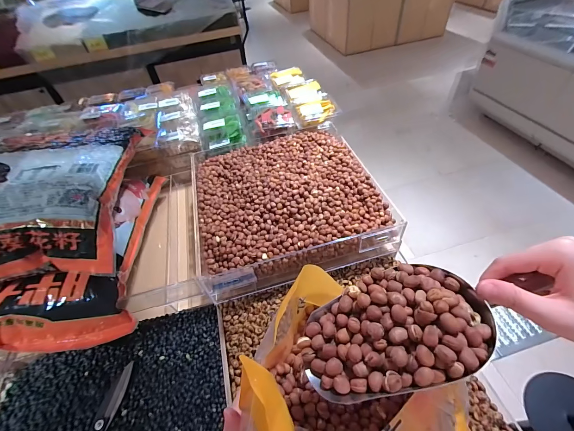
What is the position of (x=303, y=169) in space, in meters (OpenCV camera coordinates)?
(0.040, -0.108, 0.651)

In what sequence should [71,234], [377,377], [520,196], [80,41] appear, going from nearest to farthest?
[377,377]
[71,234]
[520,196]
[80,41]

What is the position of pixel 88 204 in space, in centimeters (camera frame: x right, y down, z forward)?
(-30.2, -1.6, 41.6)

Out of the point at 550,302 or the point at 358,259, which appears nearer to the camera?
the point at 550,302

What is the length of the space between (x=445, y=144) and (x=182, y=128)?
2240mm

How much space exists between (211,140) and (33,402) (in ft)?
2.106

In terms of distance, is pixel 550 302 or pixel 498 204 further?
pixel 498 204

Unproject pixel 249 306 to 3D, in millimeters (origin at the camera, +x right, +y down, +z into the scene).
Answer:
(-75, 181, 547)

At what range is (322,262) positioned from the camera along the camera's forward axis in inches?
22.88

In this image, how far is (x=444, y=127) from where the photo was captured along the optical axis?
240.2cm

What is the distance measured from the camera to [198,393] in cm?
44.8

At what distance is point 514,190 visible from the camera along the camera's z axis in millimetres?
1838

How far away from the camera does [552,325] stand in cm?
20.1

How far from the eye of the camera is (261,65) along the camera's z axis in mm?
1272

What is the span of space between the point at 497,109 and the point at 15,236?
2958 mm

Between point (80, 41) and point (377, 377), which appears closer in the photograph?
point (377, 377)

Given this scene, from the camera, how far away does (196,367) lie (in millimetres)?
475

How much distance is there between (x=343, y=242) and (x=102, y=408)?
0.478 m

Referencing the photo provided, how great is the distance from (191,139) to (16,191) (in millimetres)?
397

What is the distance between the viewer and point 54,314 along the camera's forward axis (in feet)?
1.412

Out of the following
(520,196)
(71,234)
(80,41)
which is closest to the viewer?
(71,234)

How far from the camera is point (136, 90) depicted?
1.202 meters
